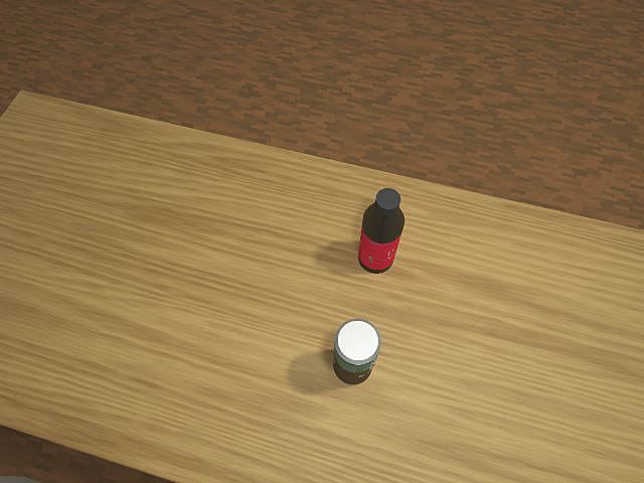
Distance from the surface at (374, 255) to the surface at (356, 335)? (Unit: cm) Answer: Approx. 15.3 cm.
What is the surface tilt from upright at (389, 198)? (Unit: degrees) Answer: Approx. 90°.
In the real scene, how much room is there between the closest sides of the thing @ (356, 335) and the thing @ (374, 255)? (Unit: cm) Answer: Approx. 11.4 cm.
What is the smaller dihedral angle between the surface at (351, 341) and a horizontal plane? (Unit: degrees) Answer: Approx. 0°.
